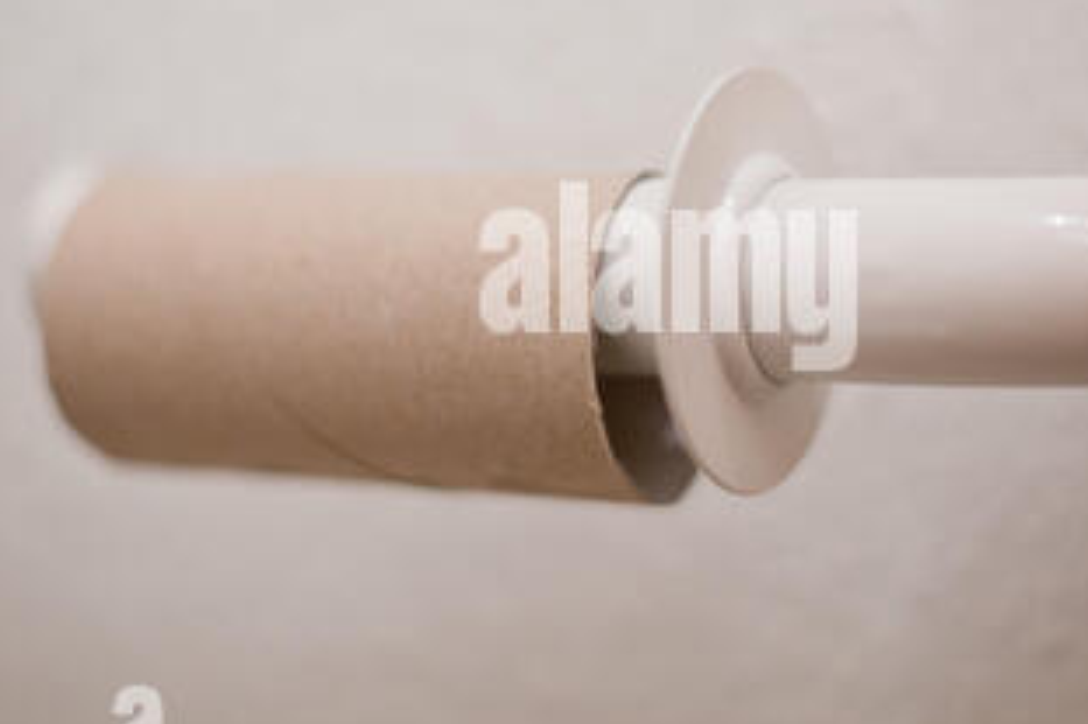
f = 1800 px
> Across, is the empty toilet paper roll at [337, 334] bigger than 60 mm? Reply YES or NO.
NO.
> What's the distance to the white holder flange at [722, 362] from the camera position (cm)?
26.1 cm.
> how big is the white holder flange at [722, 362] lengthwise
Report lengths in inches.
2.4 in.
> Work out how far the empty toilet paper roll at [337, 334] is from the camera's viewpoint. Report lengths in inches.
10.3 in.
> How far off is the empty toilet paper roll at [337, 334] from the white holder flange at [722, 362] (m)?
0.056 m.
